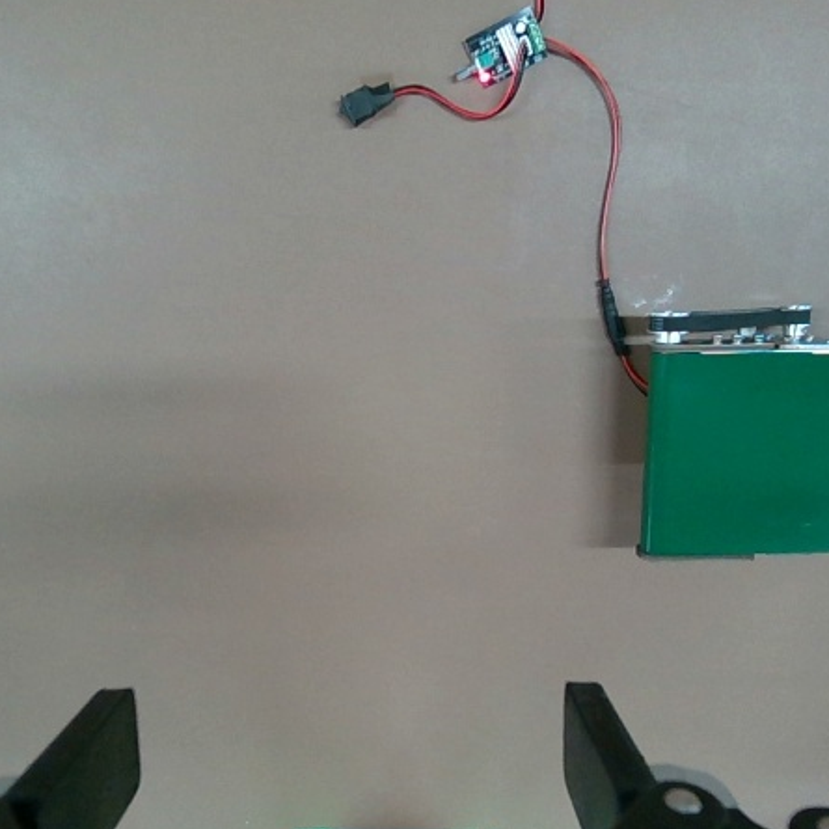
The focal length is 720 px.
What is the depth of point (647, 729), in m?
0.641
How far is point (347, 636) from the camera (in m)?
0.626
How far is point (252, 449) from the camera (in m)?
0.587
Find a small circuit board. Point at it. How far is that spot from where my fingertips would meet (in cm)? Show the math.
Where the fingertips would meet: pixel (355, 702), depth: about 16.4 cm
Small circuit board: pixel (496, 49), depth: about 50.4 cm
Ahead = object depth - fingertip depth = 50.4 - 16.4 = 34.0 cm
Right of the fingertips: about 7.8 cm
Down from the fingertips: about -32.9 cm
Total distance = sqrt(ahead^2 + right^2 + down^2) = sqrt(34.0^2 + 7.8^2 + (-32.9)^2) = 48.0 cm
